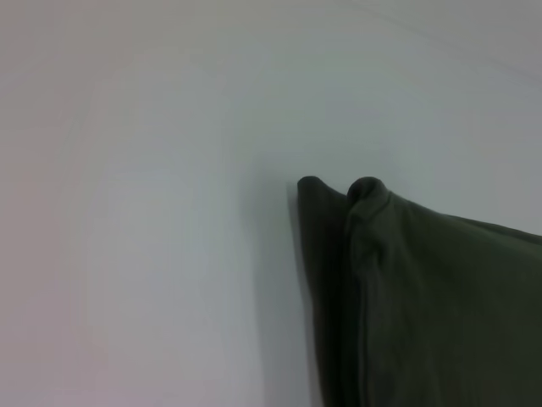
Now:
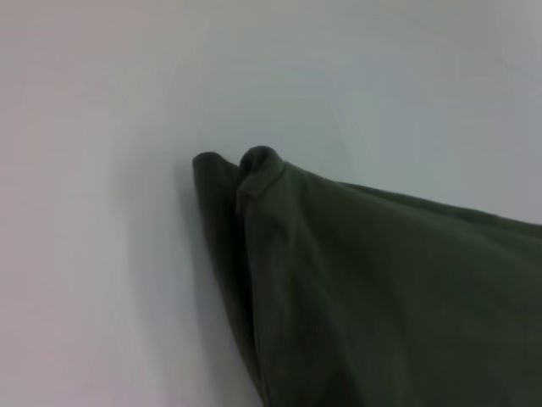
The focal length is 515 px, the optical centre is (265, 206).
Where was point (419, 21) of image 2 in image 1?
[495, 59]
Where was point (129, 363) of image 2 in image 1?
[262, 364]
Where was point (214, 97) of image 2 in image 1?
[316, 135]
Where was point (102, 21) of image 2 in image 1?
[222, 73]
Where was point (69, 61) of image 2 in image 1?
[200, 108]
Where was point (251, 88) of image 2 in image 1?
[347, 126]
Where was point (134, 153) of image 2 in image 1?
[254, 185]
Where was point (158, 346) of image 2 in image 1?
[284, 351]
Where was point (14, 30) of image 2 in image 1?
[156, 84]
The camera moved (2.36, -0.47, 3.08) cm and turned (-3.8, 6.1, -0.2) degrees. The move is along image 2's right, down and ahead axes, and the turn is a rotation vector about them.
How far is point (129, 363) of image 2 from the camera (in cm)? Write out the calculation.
In image 1: (262, 364)
Lens distortion: small
Without the rotation = (262, 364) rotated by (3.8, -6.1, 0.2) degrees = (207, 328)
Disparity in x = 207 - 129 = 78 px
Pixels from centre = 207 - 265 = -58 px
Depth = (focal length * move right - pixels from centre * move ahead) / disparity = (515 * 2.36 - (-58) * 3.08) / 78 = (1215.4 - (-178.64)) / 78 = 1394.04 / 78 = 17.9 cm
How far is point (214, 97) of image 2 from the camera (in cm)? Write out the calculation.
In image 1: (316, 135)
Lens distortion: small
Without the rotation = (316, 135) rotated by (3.8, -6.1, 0.2) degrees = (262, 100)
Disparity in x = 262 - 214 = 48 px
Pixels from centre = 262 - 265 = -3 px
Depth = (focal length * move right - pixels from centre * move ahead) / disparity = (515 * 2.36 - (-3) * 3.08) / 48 = (1215.4 - (-9.24)) / 48 = 1224.64 / 48 = 25.5 cm
